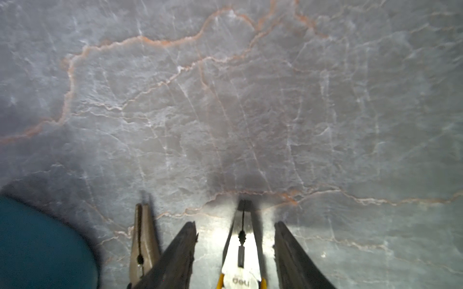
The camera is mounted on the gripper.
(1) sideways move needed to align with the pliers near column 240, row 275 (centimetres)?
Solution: Right by 0.4 cm
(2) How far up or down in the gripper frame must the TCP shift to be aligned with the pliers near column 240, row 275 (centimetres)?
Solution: Down by 2.0 cm
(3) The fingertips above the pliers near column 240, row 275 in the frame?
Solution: Yes
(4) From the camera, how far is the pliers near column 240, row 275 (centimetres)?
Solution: 9.4 cm
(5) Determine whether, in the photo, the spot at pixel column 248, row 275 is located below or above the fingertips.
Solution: Below
